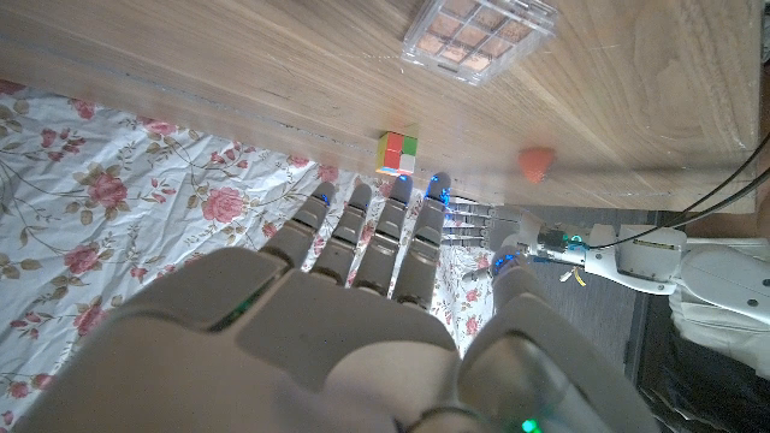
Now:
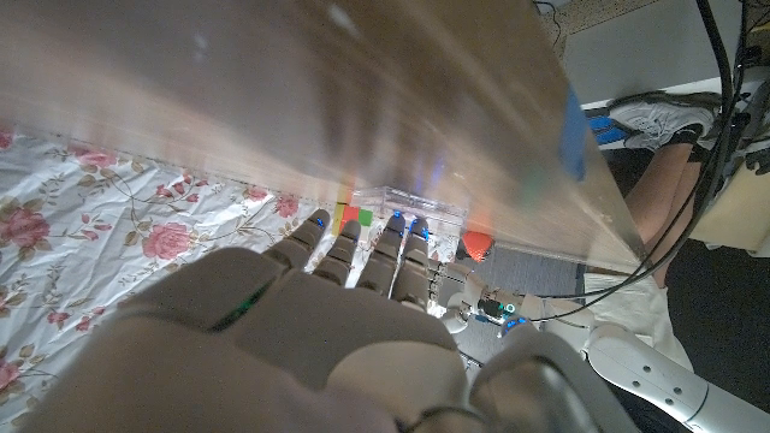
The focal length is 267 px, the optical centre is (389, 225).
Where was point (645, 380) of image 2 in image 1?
[765, 296]
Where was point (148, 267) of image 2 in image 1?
[208, 229]
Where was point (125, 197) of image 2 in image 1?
[185, 164]
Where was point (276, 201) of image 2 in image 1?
[317, 167]
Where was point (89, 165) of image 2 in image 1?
[154, 133]
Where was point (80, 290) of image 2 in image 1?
[154, 248]
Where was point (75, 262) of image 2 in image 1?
[148, 223]
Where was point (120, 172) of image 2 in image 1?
[180, 140]
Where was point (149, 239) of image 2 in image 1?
[208, 203]
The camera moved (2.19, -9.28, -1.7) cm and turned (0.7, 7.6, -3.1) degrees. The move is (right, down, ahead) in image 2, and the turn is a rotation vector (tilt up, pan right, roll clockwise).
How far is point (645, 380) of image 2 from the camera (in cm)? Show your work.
In image 1: (765, 296)
Lens distortion: small, but non-square pixels can throw off triangulation
Estimated depth: about 36.2 cm
